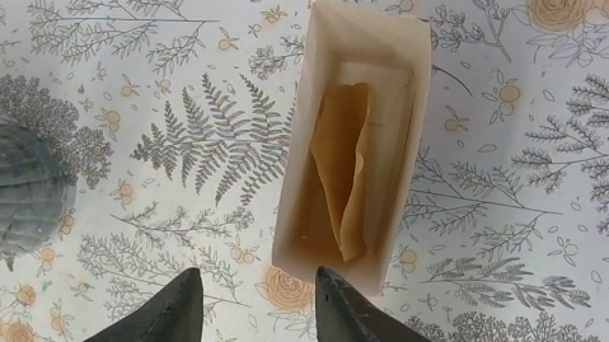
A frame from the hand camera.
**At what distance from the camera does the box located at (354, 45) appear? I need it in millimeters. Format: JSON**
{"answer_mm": 316}

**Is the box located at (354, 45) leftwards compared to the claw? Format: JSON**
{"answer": false}

